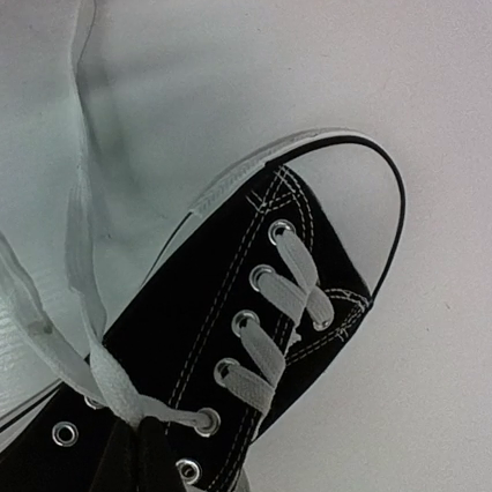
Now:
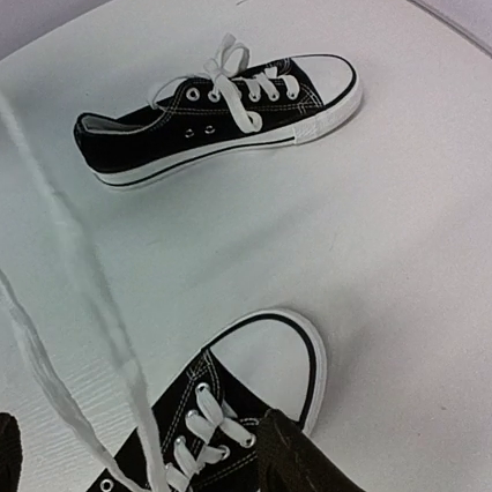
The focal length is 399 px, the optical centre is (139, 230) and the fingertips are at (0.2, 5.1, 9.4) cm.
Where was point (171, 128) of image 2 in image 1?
out of view
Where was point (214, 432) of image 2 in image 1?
[304, 307]
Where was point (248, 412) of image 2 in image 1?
[336, 280]
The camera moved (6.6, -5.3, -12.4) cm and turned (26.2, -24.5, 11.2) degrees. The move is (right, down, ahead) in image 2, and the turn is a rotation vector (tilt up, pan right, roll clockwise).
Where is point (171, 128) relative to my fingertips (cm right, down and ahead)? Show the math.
In image 1: out of view, so can't triangulate
Estimated depth ≈ 30.3 cm
Right of the camera ≈ 2.5 cm
Down from the camera ≈ -7.9 cm
From the fingertips = (right, down, depth) - fingertips = (2.5, -7.9, 30.3) - (0.2, 5.1, 9.4) = (2.3, -13.0, 20.9) cm
Between the fingers? no
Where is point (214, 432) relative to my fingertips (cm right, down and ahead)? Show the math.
In image 1: (304, 307)
Lens distortion: large, but it has little effect on this depth
Without the rotation = (304, 307) rotated by (-26.2, 24.5, -11.2) degrees = (713, 536)
Shift in x = 713 - 214 = 499 px
Pixels from centre = 713 - 139 = 574 px
Depth = (focal length * move right - pixels from centre * move ahead) / shift = (399 * 6.6 - 574 * (-12.4)) / 499 = (2633.4 - (-7117.6)) / 499 = 9751 / 499 = 19.5 cm
Right of the camera ≈ 4.1 cm
Down from the camera ≈ 11.0 cm
From the fingertips = (right, down, depth) - fingertips = (4.1, 11.0, 19.5) - (0.2, 5.1, 9.4) = (3.9, 5.9, 10.1) cm
Between the fingers? no
